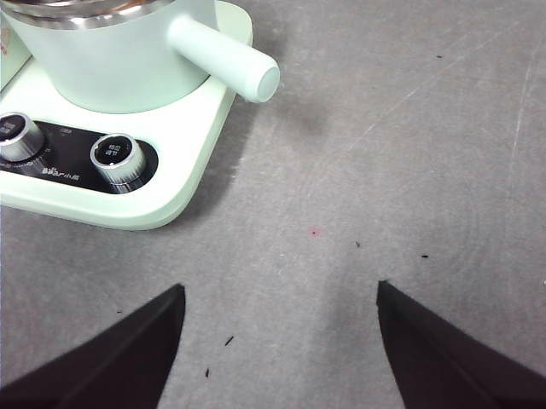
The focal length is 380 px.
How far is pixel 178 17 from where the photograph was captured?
27.2cm

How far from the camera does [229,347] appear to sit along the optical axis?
10.90 inches

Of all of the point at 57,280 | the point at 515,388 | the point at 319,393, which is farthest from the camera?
the point at 57,280

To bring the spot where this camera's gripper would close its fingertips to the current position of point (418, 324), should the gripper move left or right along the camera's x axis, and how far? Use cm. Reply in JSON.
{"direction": "right", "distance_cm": 3.2}

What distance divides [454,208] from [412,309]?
260mm

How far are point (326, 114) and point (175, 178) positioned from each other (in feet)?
0.586

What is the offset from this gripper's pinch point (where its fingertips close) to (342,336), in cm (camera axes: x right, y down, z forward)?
(4.4, 6.8, 15.6)

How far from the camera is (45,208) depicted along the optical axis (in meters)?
0.283

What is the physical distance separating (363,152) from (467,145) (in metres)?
0.099

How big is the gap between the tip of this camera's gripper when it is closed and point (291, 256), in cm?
18.9

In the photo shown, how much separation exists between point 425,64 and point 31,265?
0.429 meters

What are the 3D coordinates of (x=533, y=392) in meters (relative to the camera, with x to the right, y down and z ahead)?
(0.044, 0.033, 0.066)

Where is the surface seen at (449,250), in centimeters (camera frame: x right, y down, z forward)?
(13.7, 3.9, 31.2)

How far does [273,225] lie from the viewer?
0.327 meters

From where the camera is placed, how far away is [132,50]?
271 millimetres

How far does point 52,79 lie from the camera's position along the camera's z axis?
12.47 inches

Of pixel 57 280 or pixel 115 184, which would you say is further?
pixel 57 280

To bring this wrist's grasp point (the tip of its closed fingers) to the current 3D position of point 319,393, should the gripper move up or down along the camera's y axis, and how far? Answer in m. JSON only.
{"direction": "down", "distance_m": 0.099}

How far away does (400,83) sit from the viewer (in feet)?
1.351

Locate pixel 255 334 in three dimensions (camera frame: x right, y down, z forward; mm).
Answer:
(-18, 96, 281)

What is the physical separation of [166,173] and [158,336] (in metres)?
0.202

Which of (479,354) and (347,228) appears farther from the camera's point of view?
(347,228)

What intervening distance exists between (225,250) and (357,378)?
137 mm

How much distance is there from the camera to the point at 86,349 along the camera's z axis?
0.272 ft

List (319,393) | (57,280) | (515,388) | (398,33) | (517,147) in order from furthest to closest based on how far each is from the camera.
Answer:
1. (398,33)
2. (517,147)
3. (57,280)
4. (319,393)
5. (515,388)

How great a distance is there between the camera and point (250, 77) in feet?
0.815

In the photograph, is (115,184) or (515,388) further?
(115,184)
